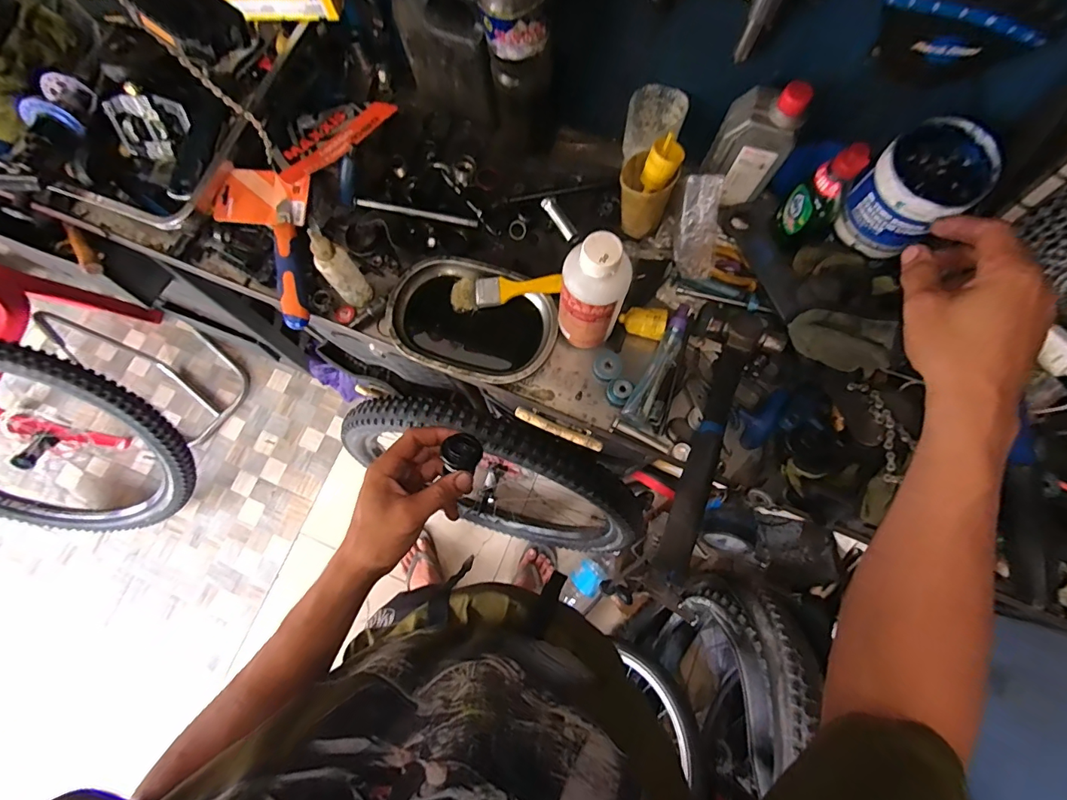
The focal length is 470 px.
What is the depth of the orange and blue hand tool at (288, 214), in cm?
64.1
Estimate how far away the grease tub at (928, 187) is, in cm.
51.6
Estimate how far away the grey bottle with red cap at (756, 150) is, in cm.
56.3
